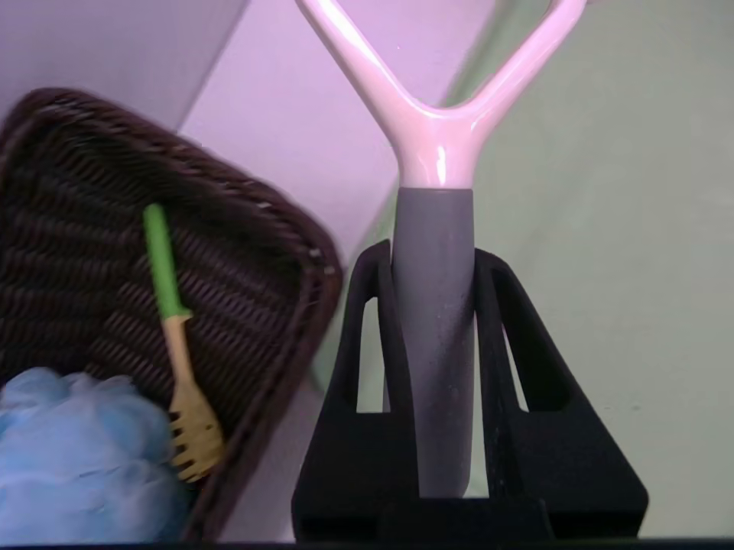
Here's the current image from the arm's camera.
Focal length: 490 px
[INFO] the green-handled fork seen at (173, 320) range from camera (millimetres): 320
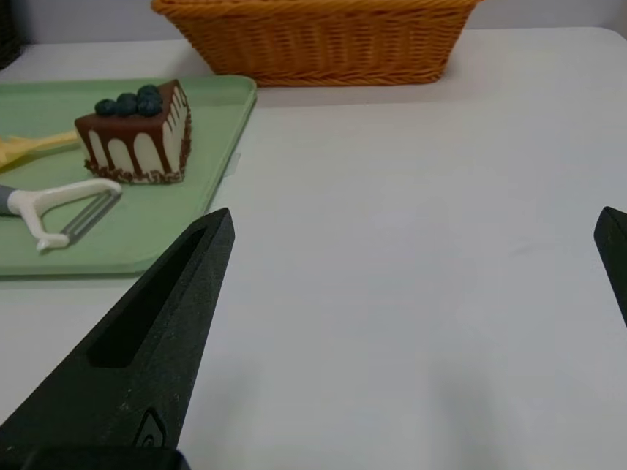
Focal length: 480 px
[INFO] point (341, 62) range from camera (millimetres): 445
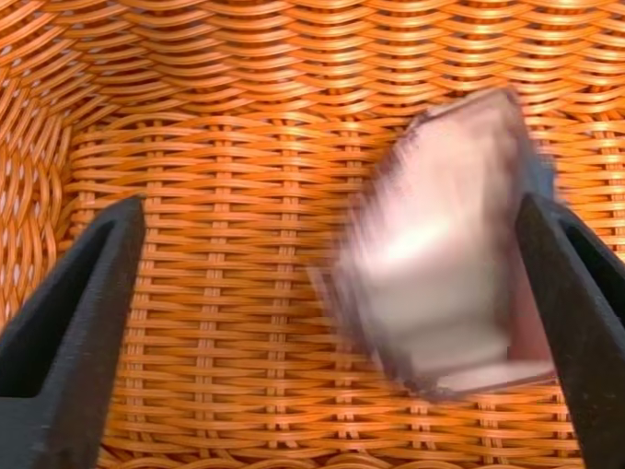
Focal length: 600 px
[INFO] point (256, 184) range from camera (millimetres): 215
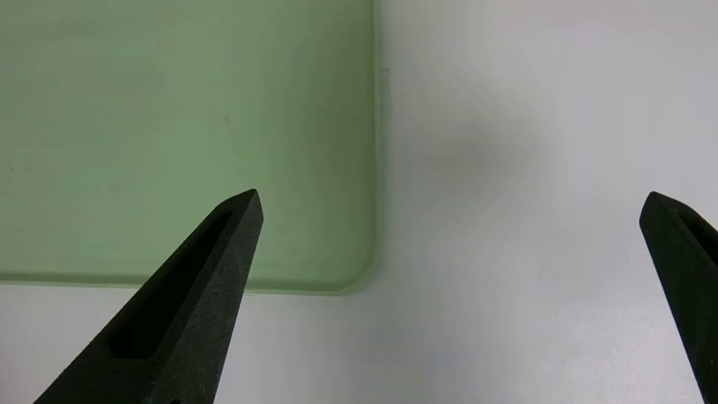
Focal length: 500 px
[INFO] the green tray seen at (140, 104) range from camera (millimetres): 366
